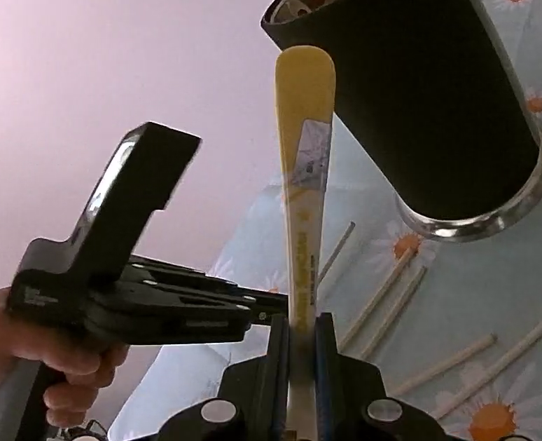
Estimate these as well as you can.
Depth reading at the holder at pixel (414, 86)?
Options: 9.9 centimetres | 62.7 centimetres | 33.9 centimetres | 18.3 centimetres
18.3 centimetres
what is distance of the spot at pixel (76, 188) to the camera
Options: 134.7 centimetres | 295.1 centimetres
134.7 centimetres
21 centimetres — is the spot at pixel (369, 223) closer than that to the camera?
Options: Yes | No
No
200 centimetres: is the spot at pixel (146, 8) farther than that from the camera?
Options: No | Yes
No
